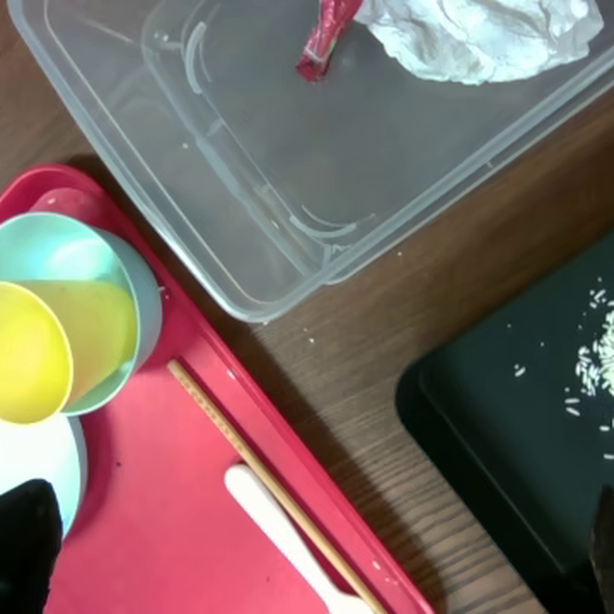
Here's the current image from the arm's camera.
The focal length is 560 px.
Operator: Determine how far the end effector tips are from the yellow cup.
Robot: 25.8 centimeters
